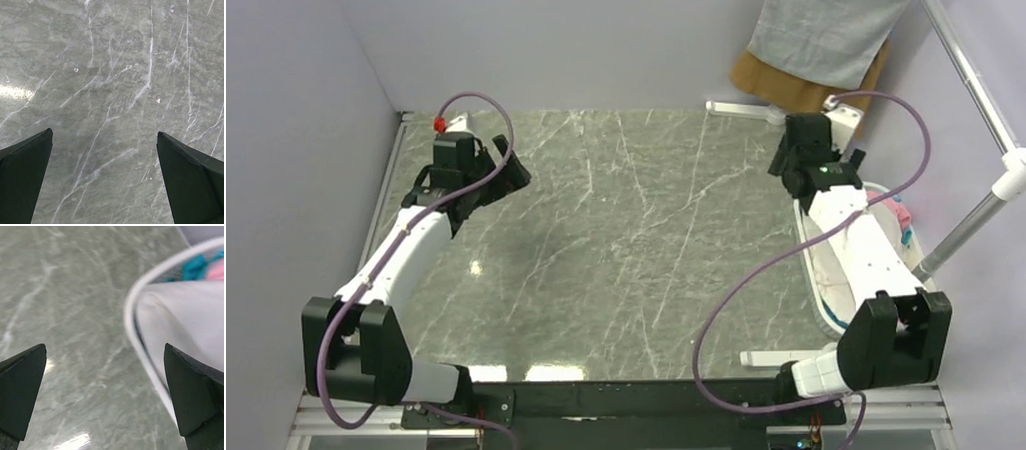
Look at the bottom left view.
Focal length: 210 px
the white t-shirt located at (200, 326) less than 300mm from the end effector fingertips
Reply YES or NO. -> YES
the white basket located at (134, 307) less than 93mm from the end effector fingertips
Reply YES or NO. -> NO
